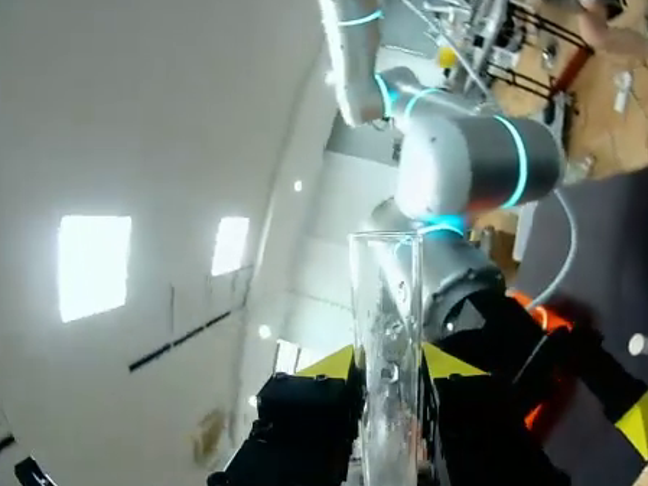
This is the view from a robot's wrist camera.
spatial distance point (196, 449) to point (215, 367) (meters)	1.21
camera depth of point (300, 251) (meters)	5.53
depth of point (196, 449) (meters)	3.05
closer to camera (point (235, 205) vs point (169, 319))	point (169, 319)
